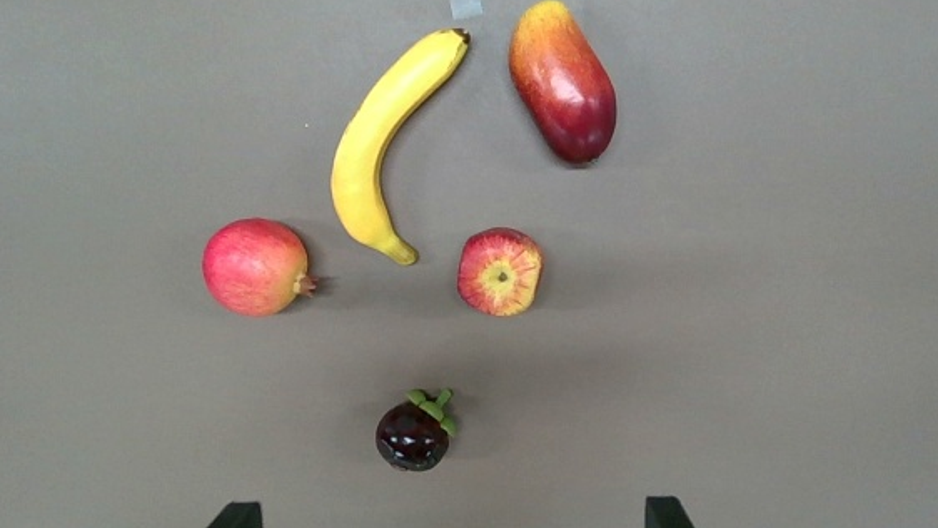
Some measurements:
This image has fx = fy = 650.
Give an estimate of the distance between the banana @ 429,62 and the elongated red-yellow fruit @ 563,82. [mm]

approximately 102 mm

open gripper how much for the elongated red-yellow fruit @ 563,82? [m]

approximately 0.060 m

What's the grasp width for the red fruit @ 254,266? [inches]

approximately 3.0 in

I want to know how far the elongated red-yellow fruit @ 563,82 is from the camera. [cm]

approximately 46.3 cm

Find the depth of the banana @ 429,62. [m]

approximately 0.482 m

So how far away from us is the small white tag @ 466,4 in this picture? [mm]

approximately 504 mm

